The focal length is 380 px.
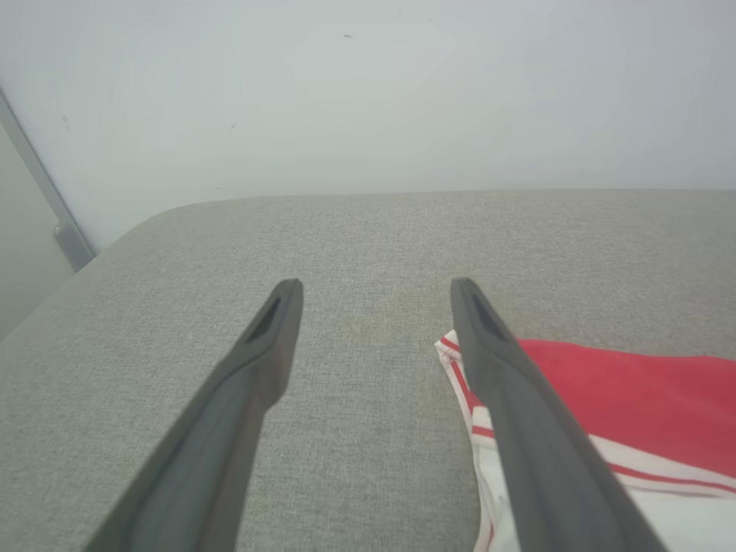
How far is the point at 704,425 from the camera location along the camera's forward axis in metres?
0.184

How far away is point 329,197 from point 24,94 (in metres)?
0.613

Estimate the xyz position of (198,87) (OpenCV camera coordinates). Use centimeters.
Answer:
(-27.3, -30.6, 60.4)

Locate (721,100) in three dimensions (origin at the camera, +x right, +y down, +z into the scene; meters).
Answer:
(0.537, -0.267, 0.506)

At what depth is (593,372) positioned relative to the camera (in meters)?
0.219

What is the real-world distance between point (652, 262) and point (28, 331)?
0.548 metres

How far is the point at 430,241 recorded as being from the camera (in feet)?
1.171

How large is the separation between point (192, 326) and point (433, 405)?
7.71 inches

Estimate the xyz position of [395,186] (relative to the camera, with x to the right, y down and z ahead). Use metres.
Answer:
(0.049, -0.160, 0.662)

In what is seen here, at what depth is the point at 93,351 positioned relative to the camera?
29.9 cm

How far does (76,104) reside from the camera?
0.649 metres

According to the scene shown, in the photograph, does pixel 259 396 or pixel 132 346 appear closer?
pixel 259 396

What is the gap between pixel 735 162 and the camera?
21.89 inches

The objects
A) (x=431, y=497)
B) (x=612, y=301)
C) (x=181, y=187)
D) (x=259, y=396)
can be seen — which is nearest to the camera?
(x=259, y=396)

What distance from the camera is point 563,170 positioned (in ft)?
1.994

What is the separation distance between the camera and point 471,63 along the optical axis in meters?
0.527

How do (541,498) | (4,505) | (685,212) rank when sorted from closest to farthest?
(541,498) → (4,505) → (685,212)

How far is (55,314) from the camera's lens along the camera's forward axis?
1.169ft

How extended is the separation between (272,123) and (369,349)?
504mm

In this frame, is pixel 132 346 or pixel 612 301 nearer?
pixel 612 301

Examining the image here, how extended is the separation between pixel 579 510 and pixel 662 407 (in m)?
0.196

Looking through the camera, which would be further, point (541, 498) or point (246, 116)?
point (246, 116)

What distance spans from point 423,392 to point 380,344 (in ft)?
0.154
